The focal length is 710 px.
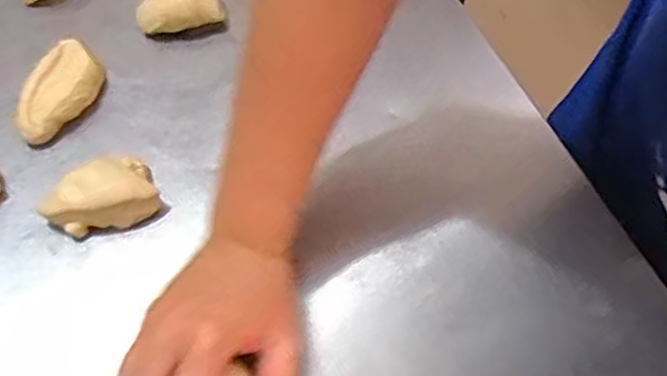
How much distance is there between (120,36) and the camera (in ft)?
2.005

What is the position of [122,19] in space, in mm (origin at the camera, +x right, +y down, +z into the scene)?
(-180, -145, 620)

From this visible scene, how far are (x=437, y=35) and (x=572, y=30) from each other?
0.377 feet

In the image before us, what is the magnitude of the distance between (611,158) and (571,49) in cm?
10.8

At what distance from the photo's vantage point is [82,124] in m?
0.569

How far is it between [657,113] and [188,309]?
0.329 m

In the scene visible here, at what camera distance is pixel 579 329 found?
19.35 inches

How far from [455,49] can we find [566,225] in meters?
0.162

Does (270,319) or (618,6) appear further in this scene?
(618,6)

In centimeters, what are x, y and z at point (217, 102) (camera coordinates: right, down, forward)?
(-9.3, -6.9, 57.7)

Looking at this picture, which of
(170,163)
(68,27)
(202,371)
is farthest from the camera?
(68,27)

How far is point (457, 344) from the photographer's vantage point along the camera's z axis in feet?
1.616

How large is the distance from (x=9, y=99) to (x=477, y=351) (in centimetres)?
42.0

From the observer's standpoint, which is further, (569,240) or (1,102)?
(1,102)

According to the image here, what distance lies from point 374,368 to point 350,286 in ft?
0.193

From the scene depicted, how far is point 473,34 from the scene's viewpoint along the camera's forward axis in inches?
21.94

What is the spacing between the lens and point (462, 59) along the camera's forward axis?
0.560m

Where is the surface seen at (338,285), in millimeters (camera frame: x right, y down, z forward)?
(4, 69, 507)

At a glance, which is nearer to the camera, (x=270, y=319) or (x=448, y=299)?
(x=270, y=319)

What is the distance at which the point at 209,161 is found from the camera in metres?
0.548

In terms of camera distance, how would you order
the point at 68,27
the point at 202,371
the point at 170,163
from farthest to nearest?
the point at 68,27, the point at 170,163, the point at 202,371

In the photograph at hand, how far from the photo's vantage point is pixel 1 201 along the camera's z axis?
1.768ft

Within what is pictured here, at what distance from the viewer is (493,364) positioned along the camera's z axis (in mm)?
484
